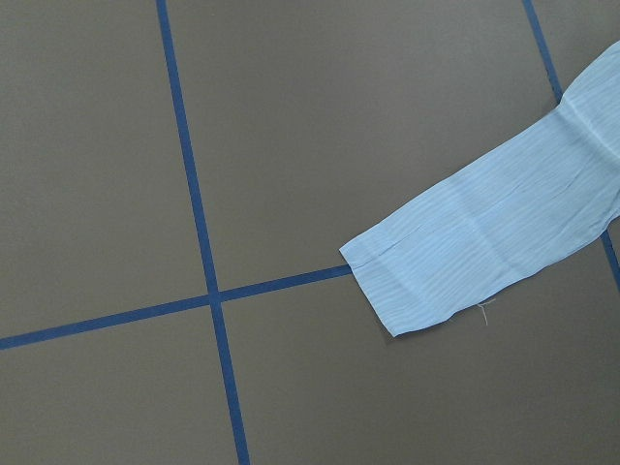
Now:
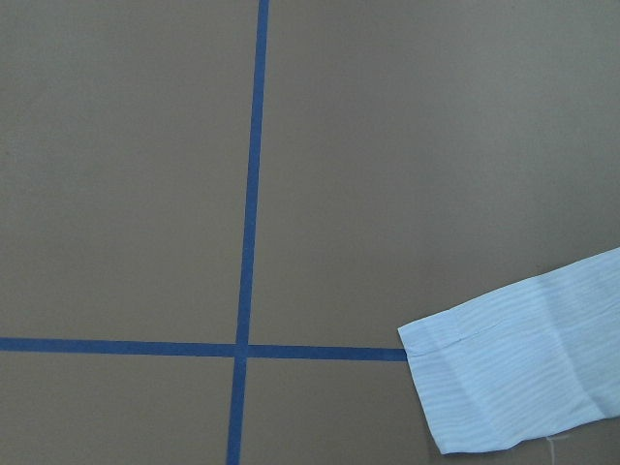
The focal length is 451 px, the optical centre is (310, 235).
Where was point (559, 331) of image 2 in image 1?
[474, 218]
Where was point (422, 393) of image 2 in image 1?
[369, 295]
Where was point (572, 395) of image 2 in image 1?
[493, 267]
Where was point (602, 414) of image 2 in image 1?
[520, 275]
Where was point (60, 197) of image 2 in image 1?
[28, 210]
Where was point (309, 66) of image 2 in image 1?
[213, 38]
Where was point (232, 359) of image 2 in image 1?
[208, 307]
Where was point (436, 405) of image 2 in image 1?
[382, 302]
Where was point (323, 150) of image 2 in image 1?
[243, 113]
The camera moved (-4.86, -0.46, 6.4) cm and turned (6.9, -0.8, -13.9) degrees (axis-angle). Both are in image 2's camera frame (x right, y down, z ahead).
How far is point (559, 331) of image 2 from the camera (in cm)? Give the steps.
Same point in image 1: (474, 218)
Lens distortion: small
Without the rotation = (474, 218) rotated by (-6.9, 0.8, 13.9) degrees = (475, 313)
Shift in x = 475 - 559 = -84 px
Pixels from centre = 475 - 310 = 165 px
Depth = (focal length · move right - pixels from centre · move ahead) / shift = (451 · (-4.86) - 165 · 6.4) / (-84) = (-2191.86 - 1056) / (-84) = -3247.86 / (-84) = 38.7 cm
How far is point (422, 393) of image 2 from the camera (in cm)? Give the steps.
Same point in image 1: (369, 295)
Lens distortion: small
Without the rotation = (369, 295) rotated by (-6.9, 0.8, 13.9) degrees = (354, 365)
Shift in x = 354 - 422 = -68 px
Pixels from centre = 354 - 310 = 44 px
Depth = (focal length · move right - pixels from centre · move ahead) / shift = (451 · (-4.86) - 44 · 6.4) / (-68) = (-2191.86 - 281.6) / (-68) = -2473.46 / (-68) = 36.4 cm
